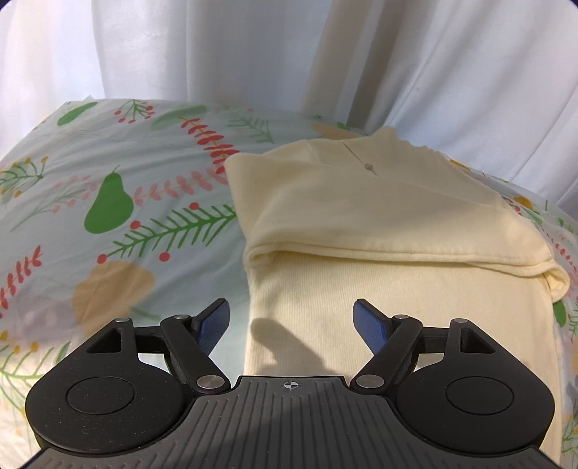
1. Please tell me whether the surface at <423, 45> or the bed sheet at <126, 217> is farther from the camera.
Probably the surface at <423, 45>.
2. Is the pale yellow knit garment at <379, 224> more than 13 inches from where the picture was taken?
no
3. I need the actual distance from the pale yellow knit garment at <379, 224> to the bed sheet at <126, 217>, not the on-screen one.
I'd say 9.5 inches.
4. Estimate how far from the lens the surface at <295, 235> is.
Approximately 8.2 inches.
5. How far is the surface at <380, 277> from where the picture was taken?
About 8.7 inches.
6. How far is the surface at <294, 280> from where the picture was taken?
8.1 inches or so.
